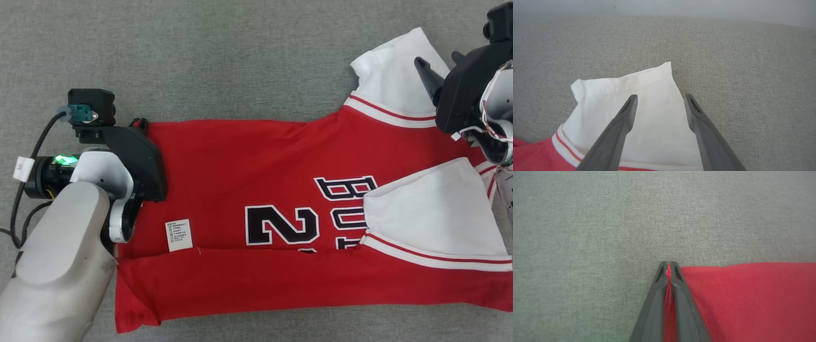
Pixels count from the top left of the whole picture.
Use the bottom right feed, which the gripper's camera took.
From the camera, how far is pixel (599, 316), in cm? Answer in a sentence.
Seen from the camera, pixel (599, 316) lies at a depth of 8.1 centimeters.
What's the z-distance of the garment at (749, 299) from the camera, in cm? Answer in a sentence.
In camera coordinates, the garment at (749, 299) has a depth of 8.8 centimeters.
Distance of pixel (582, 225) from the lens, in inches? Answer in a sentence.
In this image, the depth of pixel (582, 225) is roughly 4.1 inches.
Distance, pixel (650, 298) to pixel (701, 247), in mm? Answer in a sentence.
Pixel (701, 247) lies at a distance from pixel (650, 298) of about 65 millimeters.
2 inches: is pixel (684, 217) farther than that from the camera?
yes
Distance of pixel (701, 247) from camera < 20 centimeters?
yes
